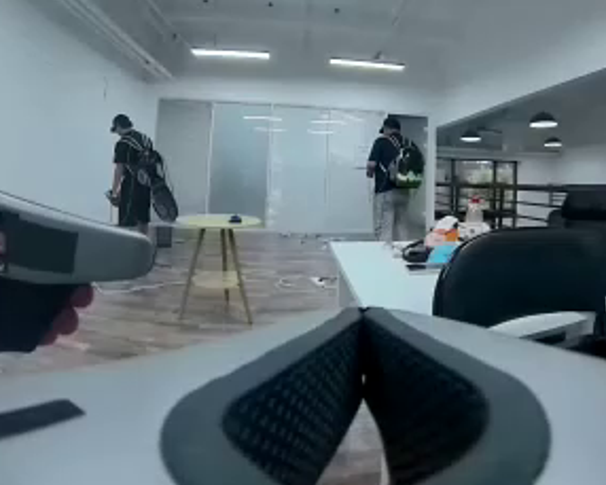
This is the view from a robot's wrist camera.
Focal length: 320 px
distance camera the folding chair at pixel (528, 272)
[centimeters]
57.9 centimeters
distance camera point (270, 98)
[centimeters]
574.2 centimeters
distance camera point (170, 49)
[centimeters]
565.1 centimeters
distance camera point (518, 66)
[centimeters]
324.2 centimeters
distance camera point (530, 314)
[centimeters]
59.2 centimeters
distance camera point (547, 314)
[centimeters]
60.5 centimeters
